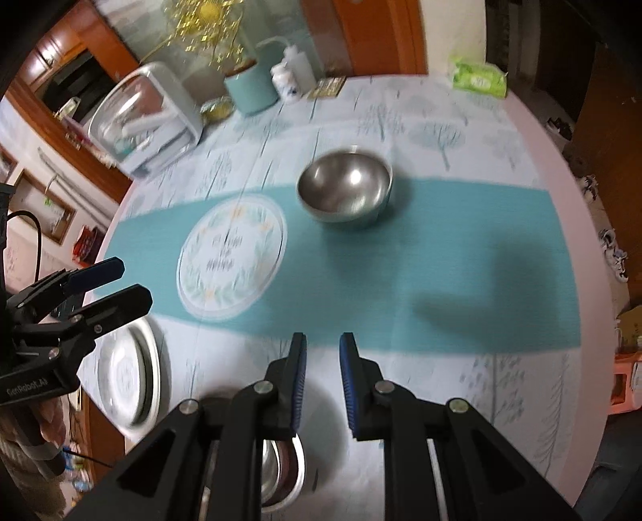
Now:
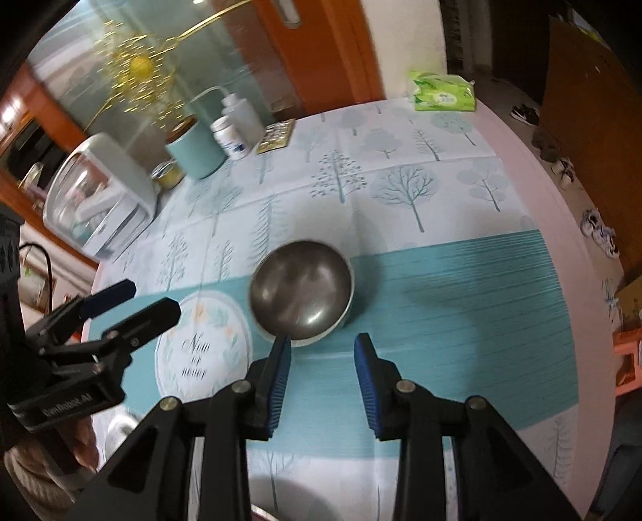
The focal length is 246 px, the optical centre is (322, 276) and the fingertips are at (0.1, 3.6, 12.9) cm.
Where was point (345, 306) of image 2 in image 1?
[382, 202]
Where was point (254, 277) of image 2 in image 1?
[303, 172]
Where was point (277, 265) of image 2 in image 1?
[328, 163]
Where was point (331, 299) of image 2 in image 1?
[371, 194]
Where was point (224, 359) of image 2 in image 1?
[255, 250]
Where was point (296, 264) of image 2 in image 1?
[345, 165]
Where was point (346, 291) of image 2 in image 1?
[385, 191]
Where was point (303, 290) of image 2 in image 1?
[348, 185]
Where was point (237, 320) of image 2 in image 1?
[275, 217]
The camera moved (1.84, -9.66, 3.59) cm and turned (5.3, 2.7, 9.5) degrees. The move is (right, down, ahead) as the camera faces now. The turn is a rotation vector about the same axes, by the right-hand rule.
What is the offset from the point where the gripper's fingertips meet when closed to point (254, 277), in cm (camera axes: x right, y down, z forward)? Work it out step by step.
Same point in image 1: (303, 172)
Lens distortion: too large to triangulate
Depth ≈ 25.7 cm
Right of the camera ≈ -7.3 cm
Down from the camera ≈ 0.2 cm
Offset = (right, down, depth) - fingertips = (-7.3, 0.2, 25.7) - (0.1, 3.6, 12.9) = (-7.4, -3.4, 12.8) cm
Between the fingers? no
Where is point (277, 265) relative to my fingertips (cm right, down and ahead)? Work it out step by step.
Same point in image 1: (328, 163)
Lens distortion: too large to triangulate
Depth ≈ 26.2 cm
Right of the camera = (x - centre x) × depth / focal length = (277 - 322) × 26.2 / 246 = -4.8 cm
Down from the camera = (y - centre y) × depth / focal length = (265 - 276) × 26.2 / 246 = -1.2 cm
Offset = (right, down, depth) - fingertips = (-4.8, -1.2, 26.2) - (0.1, 3.6, 12.9) = (-4.9, -4.8, 13.3) cm
Between the fingers? no
